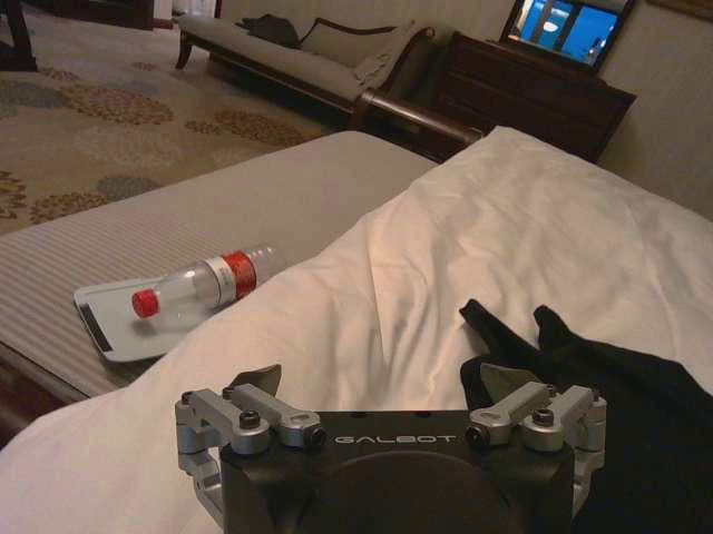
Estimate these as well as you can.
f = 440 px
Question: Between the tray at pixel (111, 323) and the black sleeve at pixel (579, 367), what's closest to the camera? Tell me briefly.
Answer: The black sleeve, by the look of it.

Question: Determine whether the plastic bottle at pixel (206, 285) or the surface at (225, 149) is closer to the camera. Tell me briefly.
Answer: The plastic bottle at pixel (206, 285) is in front.

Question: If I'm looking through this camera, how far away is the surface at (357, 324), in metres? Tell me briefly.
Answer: Its depth is about 0.36 m.

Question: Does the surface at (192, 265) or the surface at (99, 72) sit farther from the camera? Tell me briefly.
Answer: The surface at (99, 72), it's more distant.

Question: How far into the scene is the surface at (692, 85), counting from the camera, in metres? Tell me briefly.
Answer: Estimated at 2.66 m.

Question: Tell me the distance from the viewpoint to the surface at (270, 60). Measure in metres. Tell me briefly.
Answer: 2.95 m, roughly.

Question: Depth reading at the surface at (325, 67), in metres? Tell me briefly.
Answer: Around 2.90 m.

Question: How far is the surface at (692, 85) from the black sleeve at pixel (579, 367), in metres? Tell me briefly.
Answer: 3.16 m or so.

